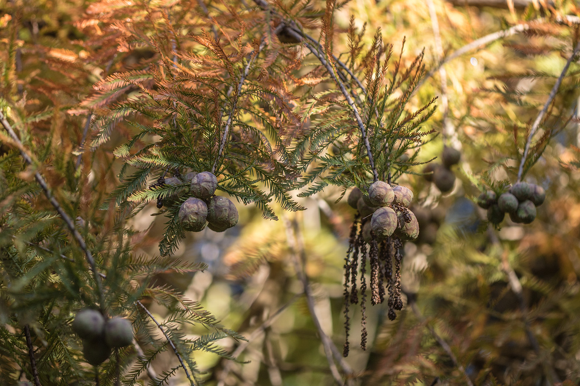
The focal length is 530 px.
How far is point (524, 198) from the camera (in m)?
0.527
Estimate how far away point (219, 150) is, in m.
0.433
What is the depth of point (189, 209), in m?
0.398
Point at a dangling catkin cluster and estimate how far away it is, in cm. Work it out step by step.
Pixel: (383, 250)
Opposite edges: (346, 355), (388, 184)
Apparent span = sqrt((388 - 346)^2 + (355 - 184)^2) = 176 px
Physical span: about 14.5 cm
Depth = focal length * physical span / apparent span = 530 * 14.5 / 176 = 43.7 cm
